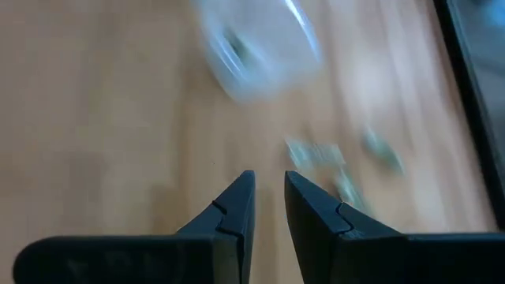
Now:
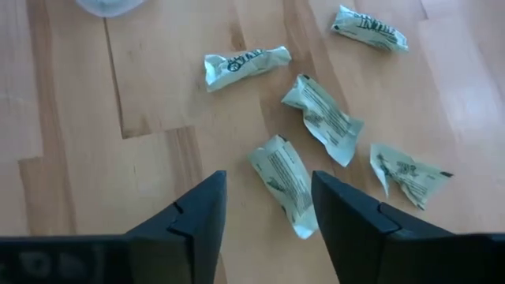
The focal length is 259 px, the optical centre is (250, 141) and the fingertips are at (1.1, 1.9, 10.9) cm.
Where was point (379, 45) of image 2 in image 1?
[387, 161]
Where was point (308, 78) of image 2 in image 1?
[345, 170]
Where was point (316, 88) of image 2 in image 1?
[351, 179]
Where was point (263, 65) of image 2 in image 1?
[326, 155]
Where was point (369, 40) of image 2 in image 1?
[383, 158]
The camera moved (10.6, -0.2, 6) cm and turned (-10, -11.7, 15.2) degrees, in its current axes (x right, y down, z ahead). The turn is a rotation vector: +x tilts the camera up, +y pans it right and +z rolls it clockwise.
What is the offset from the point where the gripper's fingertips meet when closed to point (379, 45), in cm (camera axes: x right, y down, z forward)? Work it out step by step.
Same point in image 1: (387, 161)
Lens distortion: small
Corrected for the turn = (387, 161) rotated by (10, 11.7, -15.2) degrees = (461, 65)
Parallax in x = 461 - 379 = 82 px
Pixels from centre = 461 - 250 = 211 px
Depth = (focal length · move right - pixels from centre · move ahead) / parallax = (259 · 10.6 - 211 · 6) / 82 = (2745.4 - 1266) / 82 = 1479.4 / 82 = 18.0 cm
Right of the camera ≈ 9.1 cm
Down from the camera ≈ -6.8 cm
Offset = (right, down, depth) - fingertips = (9.1, -6.8, 18.0) - (1.1, 1.9, 10.9) = (8.0, -8.7, 7.1) cm
Between the fingers? no
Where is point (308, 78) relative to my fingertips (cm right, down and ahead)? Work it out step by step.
Same point in image 1: (345, 170)
Lens distortion: small
Corrected for the turn = (345, 170) rotated by (10, 11.7, -15.2) degrees = (410, 89)
Parallax in x = 410 - 308 = 102 px
Pixels from centre = 410 - 250 = 160 px
Depth = (focal length · move right - pixels from centre · move ahead) / parallax = (259 · 10.6 - 160 · 6) / 102 = (2745.4 - 960) / 102 = 1785.4 / 102 = 17.5 cm
Right of the camera = (x - centre x) · depth / focal length = (308 - 250) · 17.5 / 259 = 3.9 cm
Down from the camera = (y - centre y) · depth / focal length = (78 - 141) · 17.5 / 259 = -4.3 cm
Offset = (right, down, depth) - fingertips = (3.9, -4.3, 17.5) - (1.1, 1.9, 10.9) = (2.8, -6.2, 6.6) cm
Between the fingers? no
